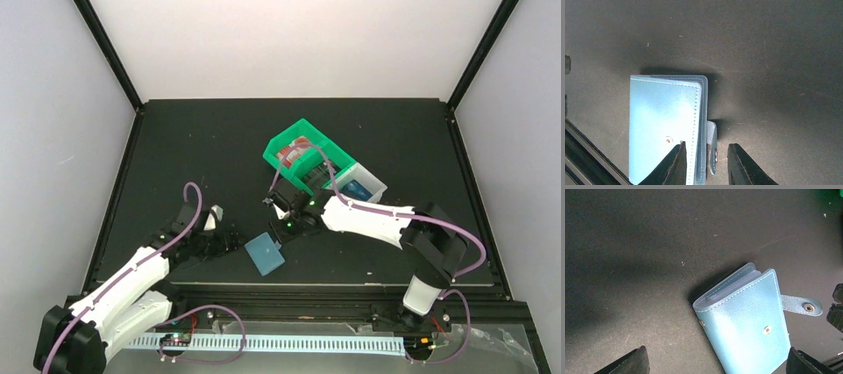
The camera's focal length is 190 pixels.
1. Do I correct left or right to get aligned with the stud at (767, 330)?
Hmm, right.
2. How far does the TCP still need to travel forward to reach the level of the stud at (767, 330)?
Roughly 2.7 inches.
